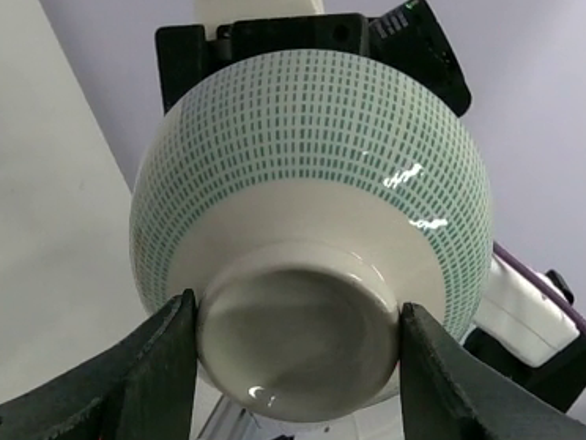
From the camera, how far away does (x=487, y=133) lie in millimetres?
818

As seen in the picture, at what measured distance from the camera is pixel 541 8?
77.9cm

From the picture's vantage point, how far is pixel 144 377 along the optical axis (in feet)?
0.33

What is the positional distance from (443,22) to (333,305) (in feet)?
2.44

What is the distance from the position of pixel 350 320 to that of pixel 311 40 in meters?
0.16

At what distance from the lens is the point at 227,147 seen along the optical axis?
15.0cm

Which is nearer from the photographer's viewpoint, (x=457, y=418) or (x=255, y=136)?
(x=457, y=418)

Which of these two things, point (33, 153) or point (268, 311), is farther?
point (33, 153)

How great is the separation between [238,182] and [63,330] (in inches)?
20.18

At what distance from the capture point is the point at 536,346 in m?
0.47

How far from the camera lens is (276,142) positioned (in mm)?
146

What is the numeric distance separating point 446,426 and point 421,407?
0.069 ft

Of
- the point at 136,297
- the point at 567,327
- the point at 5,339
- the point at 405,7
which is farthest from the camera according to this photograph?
the point at 136,297

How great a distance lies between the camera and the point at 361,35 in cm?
26.1

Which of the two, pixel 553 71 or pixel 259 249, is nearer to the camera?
pixel 259 249

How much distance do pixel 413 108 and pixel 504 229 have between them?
733 millimetres

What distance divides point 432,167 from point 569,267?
773mm

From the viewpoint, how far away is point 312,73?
154mm

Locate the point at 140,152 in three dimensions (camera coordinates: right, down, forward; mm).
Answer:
(-216, -96, 900)

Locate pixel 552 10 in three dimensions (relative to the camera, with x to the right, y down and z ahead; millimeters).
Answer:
(333, -269, 778)

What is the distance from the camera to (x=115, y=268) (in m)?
0.74

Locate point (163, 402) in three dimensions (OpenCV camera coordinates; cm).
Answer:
(-2.3, 3.2, 11.0)

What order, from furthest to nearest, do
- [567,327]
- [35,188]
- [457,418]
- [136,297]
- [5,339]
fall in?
[136,297]
[35,188]
[5,339]
[567,327]
[457,418]
